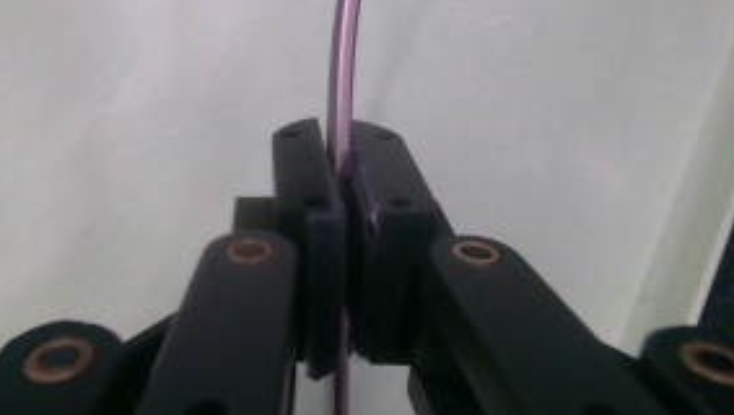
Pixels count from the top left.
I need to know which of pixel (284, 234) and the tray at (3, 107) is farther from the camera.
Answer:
The tray at (3, 107)
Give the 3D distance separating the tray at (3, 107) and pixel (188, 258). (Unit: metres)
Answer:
0.062 metres
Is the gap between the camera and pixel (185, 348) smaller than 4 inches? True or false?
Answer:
True
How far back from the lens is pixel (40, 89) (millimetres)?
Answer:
139 millimetres
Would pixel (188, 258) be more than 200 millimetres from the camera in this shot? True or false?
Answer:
False
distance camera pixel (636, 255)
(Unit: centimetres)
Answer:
17.4 centimetres
